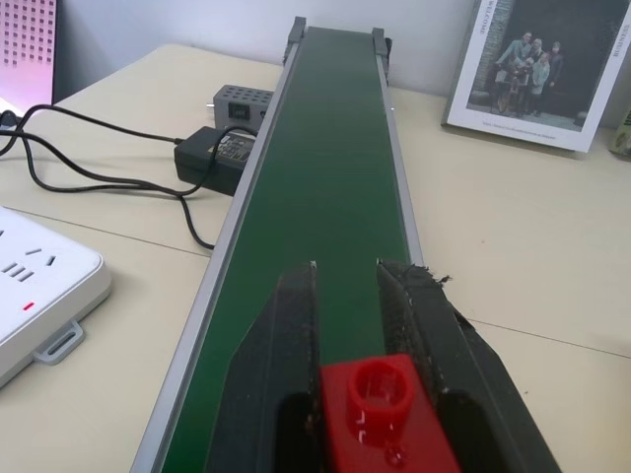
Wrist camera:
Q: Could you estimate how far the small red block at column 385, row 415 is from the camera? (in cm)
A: About 5.8 cm.
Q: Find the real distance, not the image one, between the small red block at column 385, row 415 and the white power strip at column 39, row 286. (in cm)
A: It's about 21.8 cm.
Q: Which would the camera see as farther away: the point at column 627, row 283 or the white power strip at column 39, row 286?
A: The point at column 627, row 283, it's more distant.
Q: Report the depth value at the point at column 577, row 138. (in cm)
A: That's 44.8 cm.
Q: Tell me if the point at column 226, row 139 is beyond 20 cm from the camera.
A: yes
